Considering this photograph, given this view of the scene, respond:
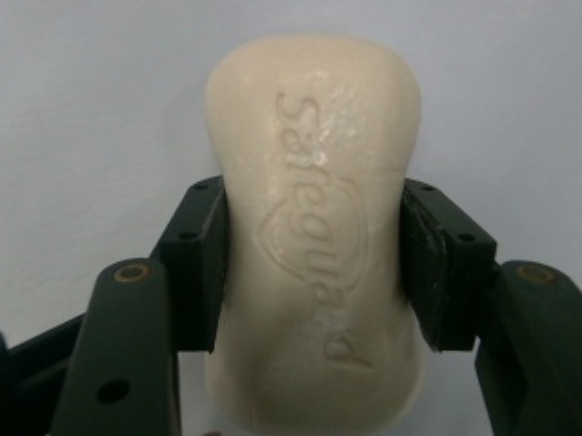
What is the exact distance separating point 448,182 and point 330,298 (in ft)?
0.205

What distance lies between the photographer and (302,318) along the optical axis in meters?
0.075

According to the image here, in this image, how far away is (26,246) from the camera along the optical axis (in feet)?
0.363

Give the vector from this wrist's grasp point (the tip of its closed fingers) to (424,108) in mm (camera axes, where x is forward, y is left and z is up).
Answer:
(10, -36, 28)

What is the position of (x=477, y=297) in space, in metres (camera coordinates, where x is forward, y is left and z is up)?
(0.072, -0.034, -0.014)

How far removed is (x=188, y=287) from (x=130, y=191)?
2.06 inches

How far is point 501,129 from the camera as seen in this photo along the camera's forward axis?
0.117 m

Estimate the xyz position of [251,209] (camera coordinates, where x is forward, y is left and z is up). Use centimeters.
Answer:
(7.8, 0.8, 0.2)

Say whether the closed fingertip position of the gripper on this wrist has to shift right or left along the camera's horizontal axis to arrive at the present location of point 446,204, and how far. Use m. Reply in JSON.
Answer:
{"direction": "right", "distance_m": 0.030}

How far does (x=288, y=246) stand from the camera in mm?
75

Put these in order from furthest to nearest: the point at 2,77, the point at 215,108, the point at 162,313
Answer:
the point at 2,77
the point at 215,108
the point at 162,313

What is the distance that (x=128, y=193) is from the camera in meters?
0.113

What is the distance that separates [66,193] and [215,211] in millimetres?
57

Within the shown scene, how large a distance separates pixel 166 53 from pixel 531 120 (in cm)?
11.0

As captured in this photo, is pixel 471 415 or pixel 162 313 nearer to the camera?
pixel 162 313

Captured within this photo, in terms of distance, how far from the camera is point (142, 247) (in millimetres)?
112

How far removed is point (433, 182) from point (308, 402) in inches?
2.83

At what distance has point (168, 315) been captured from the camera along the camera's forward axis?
61mm

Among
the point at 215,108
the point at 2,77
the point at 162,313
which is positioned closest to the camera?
the point at 162,313

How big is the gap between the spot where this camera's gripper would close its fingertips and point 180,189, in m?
0.035

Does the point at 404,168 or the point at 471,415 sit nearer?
the point at 404,168

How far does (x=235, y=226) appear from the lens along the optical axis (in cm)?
8.3

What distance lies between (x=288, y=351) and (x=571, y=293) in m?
0.050

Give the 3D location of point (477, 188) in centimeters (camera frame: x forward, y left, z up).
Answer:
(11.6, -5.5, 0.9)

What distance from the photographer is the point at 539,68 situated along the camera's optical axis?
0.390ft

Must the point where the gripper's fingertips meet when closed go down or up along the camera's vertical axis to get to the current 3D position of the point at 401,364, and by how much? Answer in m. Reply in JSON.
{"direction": "down", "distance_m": 0.034}

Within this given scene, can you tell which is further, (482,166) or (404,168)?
(482,166)
